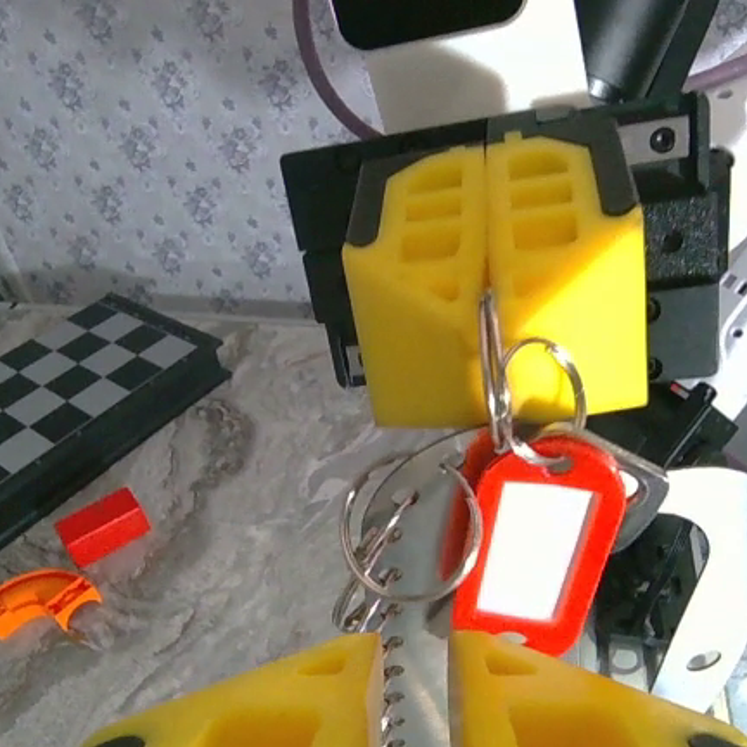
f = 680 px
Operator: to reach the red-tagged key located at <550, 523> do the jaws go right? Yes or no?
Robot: Yes
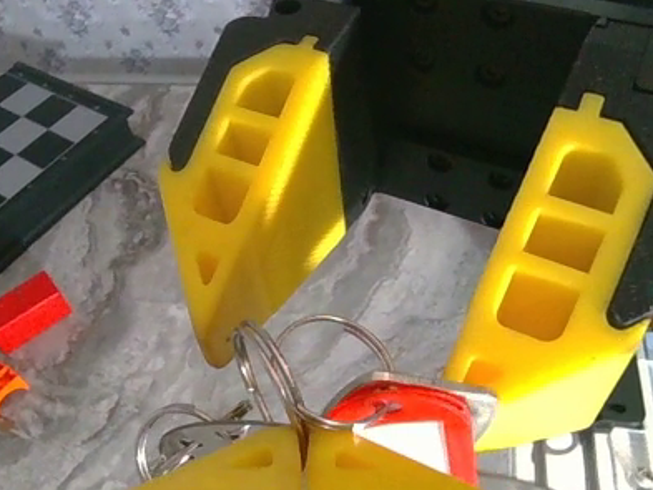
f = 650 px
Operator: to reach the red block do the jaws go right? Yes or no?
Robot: No
